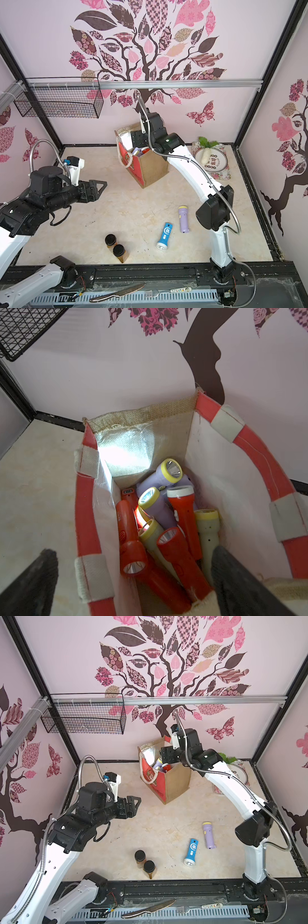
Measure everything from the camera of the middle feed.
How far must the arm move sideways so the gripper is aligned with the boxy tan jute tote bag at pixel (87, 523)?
Left 5.4 cm.
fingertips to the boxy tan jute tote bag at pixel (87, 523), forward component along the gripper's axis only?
9.4 cm.
